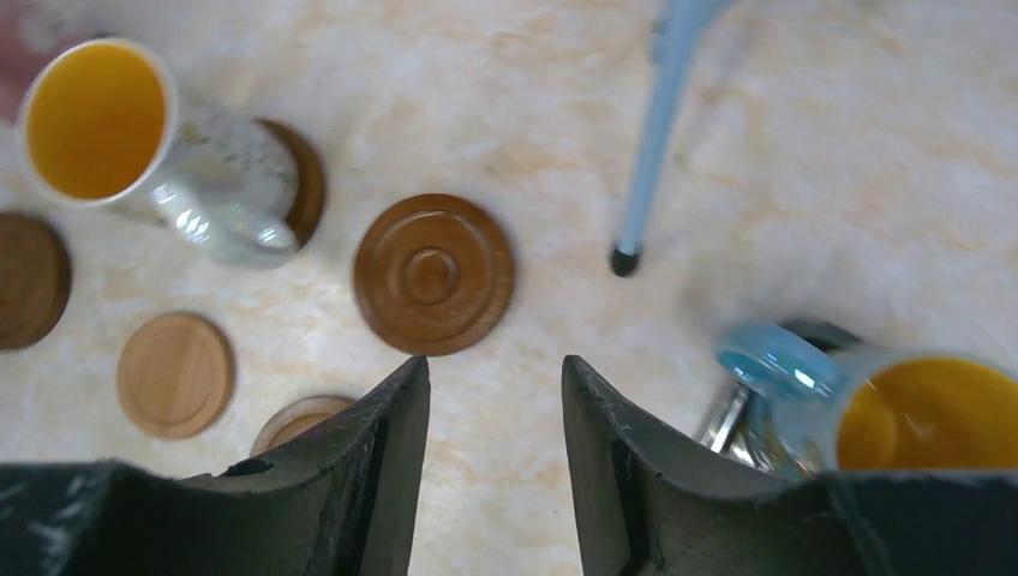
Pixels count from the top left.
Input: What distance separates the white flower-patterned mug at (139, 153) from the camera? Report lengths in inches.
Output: 11.7 in.
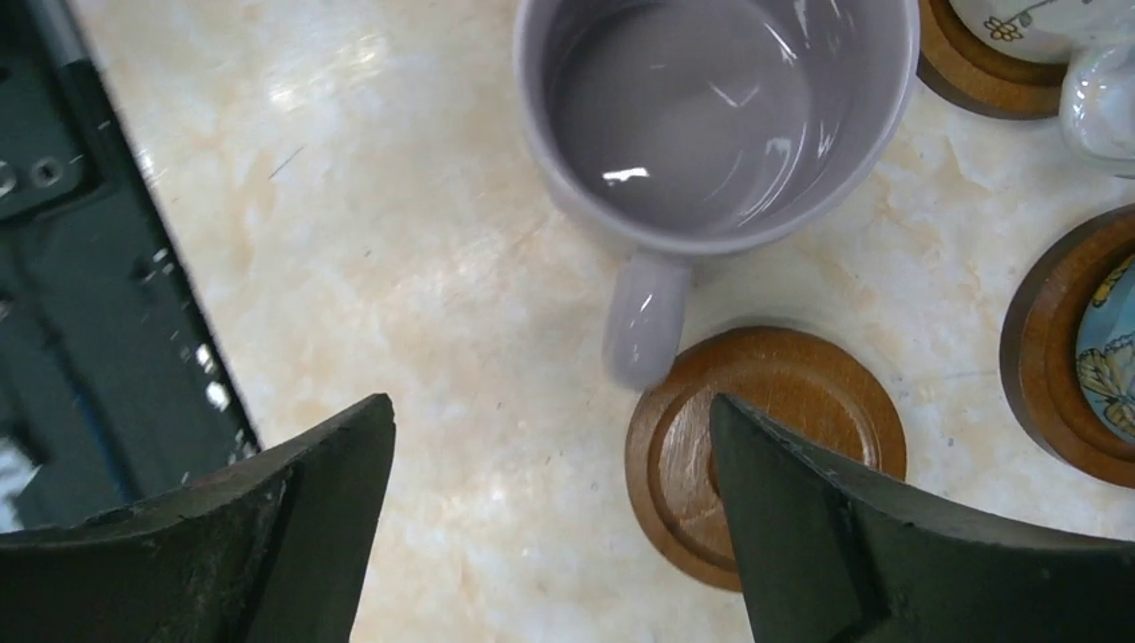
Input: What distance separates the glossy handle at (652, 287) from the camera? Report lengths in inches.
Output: 5.7 in.
